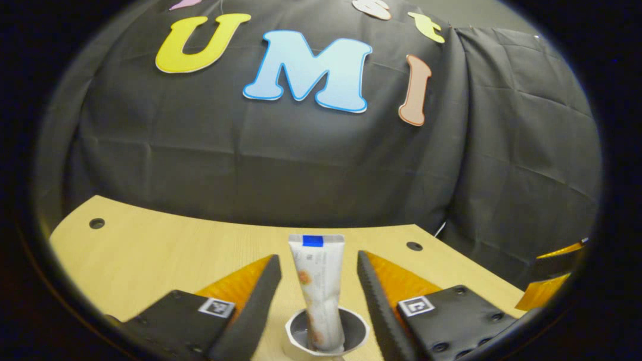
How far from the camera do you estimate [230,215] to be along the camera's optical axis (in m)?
0.591

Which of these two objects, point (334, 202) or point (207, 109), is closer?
point (207, 109)

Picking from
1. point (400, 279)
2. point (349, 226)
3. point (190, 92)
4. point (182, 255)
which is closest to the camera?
point (400, 279)

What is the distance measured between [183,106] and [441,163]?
1.079m

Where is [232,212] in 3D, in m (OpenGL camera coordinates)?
(-0.299, -0.124, -0.591)

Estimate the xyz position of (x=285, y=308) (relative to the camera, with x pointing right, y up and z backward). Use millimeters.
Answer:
(-57, -241, -243)

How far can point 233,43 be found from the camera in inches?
17.61

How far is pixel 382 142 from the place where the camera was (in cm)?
66.7

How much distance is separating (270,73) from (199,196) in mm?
523

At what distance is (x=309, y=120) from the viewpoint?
0.586 m

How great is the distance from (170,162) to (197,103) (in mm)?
240

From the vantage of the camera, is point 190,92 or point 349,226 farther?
point 349,226

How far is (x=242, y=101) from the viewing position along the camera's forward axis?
1.707ft

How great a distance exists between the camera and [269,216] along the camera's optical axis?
62.9 centimetres

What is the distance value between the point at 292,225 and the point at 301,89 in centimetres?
53.4

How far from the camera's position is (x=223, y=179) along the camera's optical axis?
559 millimetres

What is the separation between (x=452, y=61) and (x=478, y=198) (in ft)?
2.696

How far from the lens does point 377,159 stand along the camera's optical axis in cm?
67.6

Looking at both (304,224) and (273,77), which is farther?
(304,224)

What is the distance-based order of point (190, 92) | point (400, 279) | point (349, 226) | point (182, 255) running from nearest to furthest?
point (400, 279)
point (182, 255)
point (190, 92)
point (349, 226)

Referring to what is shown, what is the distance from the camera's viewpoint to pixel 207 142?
519mm

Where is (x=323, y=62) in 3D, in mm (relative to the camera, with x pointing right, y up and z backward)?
(10, 470, -549)

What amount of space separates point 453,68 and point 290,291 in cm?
122.6
